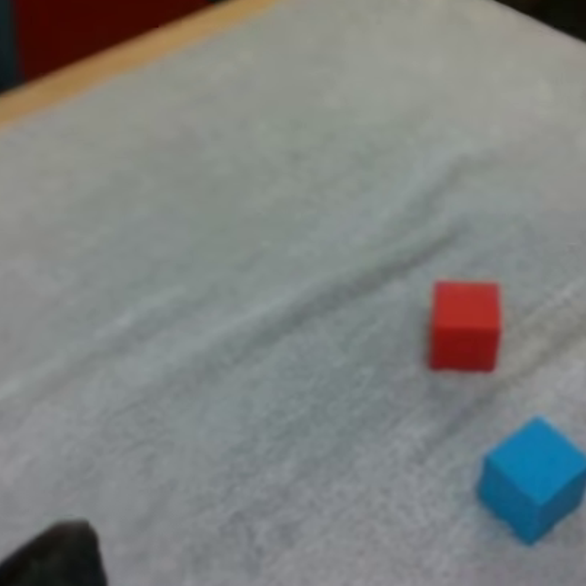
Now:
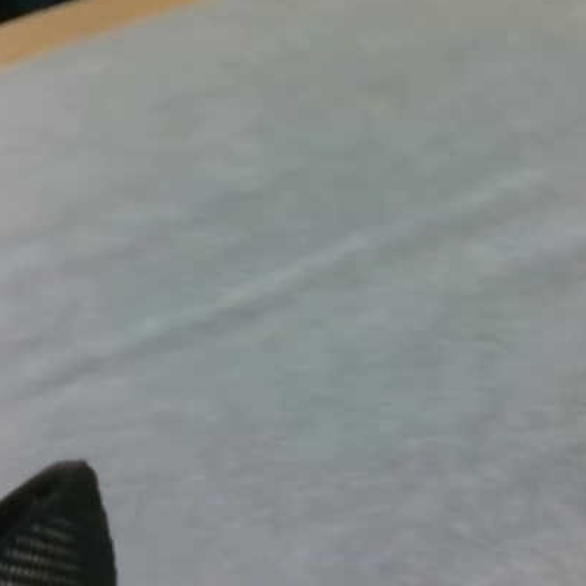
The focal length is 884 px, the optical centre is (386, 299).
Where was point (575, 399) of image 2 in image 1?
[229, 473]
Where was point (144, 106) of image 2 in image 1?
out of view
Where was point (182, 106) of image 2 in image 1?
out of view
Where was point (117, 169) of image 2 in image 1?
out of view
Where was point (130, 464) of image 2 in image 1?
out of view
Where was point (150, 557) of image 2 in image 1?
out of view
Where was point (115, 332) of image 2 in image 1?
out of view
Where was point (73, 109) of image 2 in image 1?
out of view
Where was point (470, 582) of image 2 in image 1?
out of view
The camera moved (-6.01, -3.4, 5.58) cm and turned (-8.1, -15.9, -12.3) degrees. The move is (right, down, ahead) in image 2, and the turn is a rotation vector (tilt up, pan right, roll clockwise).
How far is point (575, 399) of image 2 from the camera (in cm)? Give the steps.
Same point in image 1: (229, 473)
Lens distortion: small
Without the rotation = (229, 473) rotated by (8.1, 15.9, 12.3) degrees = (456, 334)
Disparity in x = 456 - 575 = -119 px
Pixels from centre = 456 - 386 = 70 px
Depth = (focal length * move right - pixels from centre * move ahead) / disparity = (884 * (-6.01) - 70 * 5.58) / (-119) = (-5312.84 - 390.6) / (-119) = -5703.44 / (-119) = 47.9 cm
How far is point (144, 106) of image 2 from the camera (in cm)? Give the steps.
Same point in image 1: out of view, so can't triangulate
Depth by eye ~ 52.7 cm
